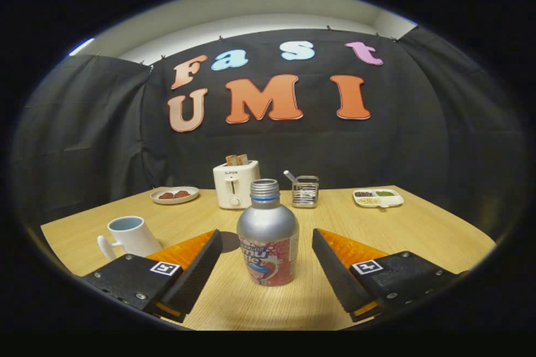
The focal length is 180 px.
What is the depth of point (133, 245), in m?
0.198
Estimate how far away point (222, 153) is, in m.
0.938
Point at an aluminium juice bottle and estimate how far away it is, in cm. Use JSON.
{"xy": [267, 235], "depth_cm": 17.5}
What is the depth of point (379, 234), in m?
0.303
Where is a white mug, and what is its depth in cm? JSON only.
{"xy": [130, 235], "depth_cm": 19.8}
